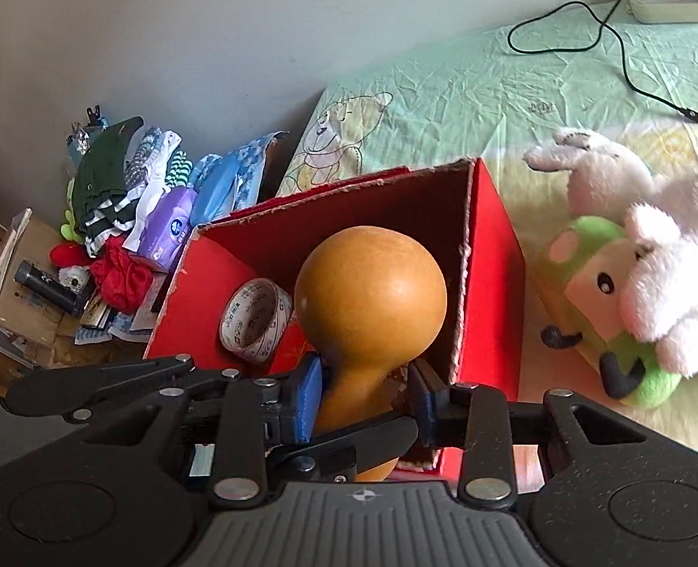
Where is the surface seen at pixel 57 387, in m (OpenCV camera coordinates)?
(-0.119, 0.044, 0.143)

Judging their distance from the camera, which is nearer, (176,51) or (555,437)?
(555,437)

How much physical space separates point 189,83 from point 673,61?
0.870 metres

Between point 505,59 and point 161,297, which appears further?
point 161,297

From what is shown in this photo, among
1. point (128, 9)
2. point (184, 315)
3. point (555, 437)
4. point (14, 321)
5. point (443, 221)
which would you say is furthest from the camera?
point (14, 321)

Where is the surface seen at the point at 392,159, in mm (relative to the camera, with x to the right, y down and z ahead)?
(54, -154, 521)

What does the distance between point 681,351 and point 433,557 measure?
8.50 inches

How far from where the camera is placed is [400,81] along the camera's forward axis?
60.6cm

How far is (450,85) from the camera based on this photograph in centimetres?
53.6

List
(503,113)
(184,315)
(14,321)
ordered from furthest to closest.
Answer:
(14,321)
(503,113)
(184,315)

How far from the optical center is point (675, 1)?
1.080ft

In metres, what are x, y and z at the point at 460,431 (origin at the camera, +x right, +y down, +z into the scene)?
(0.026, 0.035, 0.096)

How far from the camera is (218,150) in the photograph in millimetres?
981

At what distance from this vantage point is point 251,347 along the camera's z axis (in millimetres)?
395

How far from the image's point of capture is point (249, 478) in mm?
61

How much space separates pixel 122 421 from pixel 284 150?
81.0 cm

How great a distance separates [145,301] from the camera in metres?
0.730

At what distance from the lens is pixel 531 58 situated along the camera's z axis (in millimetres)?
472

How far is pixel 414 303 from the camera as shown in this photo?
13.1 centimetres

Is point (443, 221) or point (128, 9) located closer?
point (443, 221)

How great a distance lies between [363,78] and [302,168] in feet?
0.674

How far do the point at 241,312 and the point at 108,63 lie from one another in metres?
0.748

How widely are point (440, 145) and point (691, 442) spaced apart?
41.1cm
